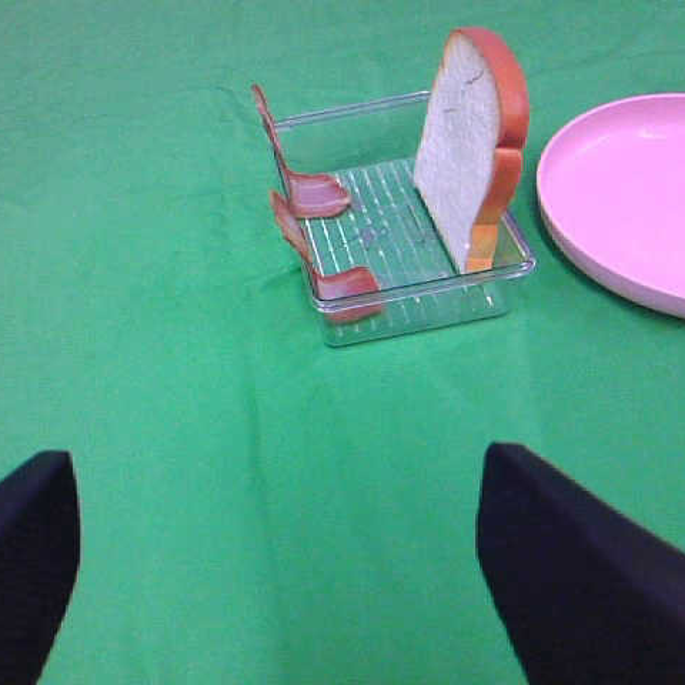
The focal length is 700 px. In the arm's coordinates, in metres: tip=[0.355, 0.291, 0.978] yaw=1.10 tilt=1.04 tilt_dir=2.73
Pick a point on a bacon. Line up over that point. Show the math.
Bacon: pixel (314, 193)
Spot straight below the gripper: below the picture
Offset right in the picture ≈ 0.011 m
Offset up in the picture ≈ 0.356 m
Picture right, in the arm's axes = (cos(yaw), sin(yaw)) = (cos(1.10), sin(1.10)) = (0.454, 0.891)
Picture up, in the arm's axes = (-sin(yaw), cos(yaw)) = (-0.891, 0.454)
Move = offset right × picture right + offset up × picture up = 0.011 × (0.454, 0.891) + 0.356 × (-0.891, 0.454) = (-0.312, 0.171) m
New position = tip + move = (0.355, 0.291) + (-0.312, 0.171) = (0.043, 0.462) m
Distance to move = √((-0.312)² + 0.171²) = 0.356 m
Already lined up (within 0.02 m)? 0.356 ≥ 0.02, so no
